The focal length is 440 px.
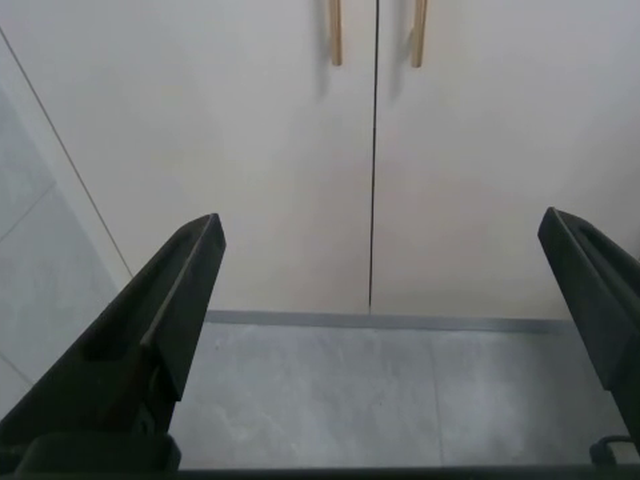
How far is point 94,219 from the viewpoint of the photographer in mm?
664

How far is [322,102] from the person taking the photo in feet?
1.63

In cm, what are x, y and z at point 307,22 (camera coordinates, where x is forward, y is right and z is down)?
(43.9, -1.3, -22.0)

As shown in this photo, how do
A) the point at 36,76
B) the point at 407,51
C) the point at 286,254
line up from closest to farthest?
the point at 407,51 < the point at 36,76 < the point at 286,254

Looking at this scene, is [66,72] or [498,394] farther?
[498,394]

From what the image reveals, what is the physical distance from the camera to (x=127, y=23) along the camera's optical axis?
46.3cm

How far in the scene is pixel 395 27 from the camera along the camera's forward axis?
431 mm

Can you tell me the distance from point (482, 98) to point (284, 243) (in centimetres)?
34.2

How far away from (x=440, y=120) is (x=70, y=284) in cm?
56.5

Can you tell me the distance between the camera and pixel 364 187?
572mm

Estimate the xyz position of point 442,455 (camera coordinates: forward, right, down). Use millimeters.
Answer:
(681, 196, 350)

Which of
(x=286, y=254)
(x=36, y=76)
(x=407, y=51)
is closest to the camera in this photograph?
(x=407, y=51)

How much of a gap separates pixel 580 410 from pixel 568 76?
57.4 centimetres

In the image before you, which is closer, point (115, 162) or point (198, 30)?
point (198, 30)

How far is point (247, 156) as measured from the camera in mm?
559

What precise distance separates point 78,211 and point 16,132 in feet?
0.45

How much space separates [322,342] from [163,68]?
559mm

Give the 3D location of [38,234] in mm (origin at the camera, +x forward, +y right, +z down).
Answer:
(593, -373, -8)

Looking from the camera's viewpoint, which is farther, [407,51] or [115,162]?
[115,162]

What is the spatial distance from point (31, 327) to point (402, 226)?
1.677ft

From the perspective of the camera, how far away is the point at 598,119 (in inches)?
18.50

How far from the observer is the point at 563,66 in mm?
436

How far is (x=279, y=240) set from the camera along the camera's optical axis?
0.66 m
